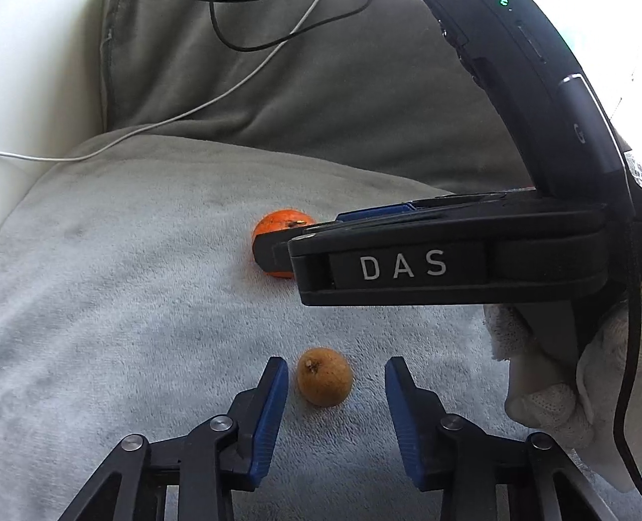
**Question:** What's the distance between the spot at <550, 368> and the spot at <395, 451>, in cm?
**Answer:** The distance is about 7.9 cm.

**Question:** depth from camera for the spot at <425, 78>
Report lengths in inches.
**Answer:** Its depth is about 10.1 in.

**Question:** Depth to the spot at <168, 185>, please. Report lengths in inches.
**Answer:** 8.3 in.

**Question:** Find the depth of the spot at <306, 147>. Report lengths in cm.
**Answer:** 31.3 cm, roughly.

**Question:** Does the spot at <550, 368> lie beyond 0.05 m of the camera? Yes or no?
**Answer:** yes

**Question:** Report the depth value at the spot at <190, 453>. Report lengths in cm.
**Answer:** Estimated at 6.3 cm.

